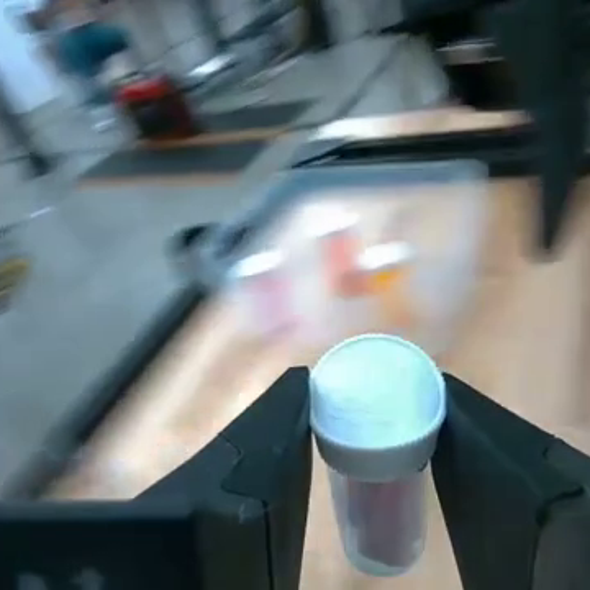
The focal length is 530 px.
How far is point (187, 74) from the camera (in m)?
3.83
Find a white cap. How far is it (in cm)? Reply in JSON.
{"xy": [377, 384], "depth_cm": 9.5}
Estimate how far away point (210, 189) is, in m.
2.76
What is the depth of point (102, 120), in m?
4.21
